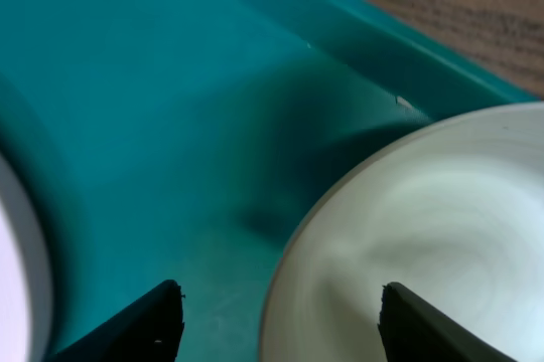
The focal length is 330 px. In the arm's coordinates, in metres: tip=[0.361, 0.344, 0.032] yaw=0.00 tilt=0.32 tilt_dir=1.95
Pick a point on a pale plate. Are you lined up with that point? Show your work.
Pale plate: pixel (462, 216)
Where the gripper would land: (291, 255)
Error right in the image ~ 0.063 m
Error up in the image ~ 0.018 m
Image right, in the arm's axes = (cos(yaw), sin(yaw)) = (cos(0.00), sin(0.00)) = (1.000, 0.000)
Image up, in the arm's axes = (-sin(yaw), cos(yaw)) = (0.000, 1.000)
Move = error right * image right + error up * image up = 0.063 * (1.000, 0.000) + 0.018 * (0.000, 1.000) = (0.063, 0.018) m
Target = tip + move = (0.361, 0.344) + (0.063, 0.018) = (0.424, 0.362) m
Distance to move = sqrt(0.063**2 + 0.018**2) = 0.066 m
Lined up (within 0.02 m)? 0.066 >= 0.02, so no
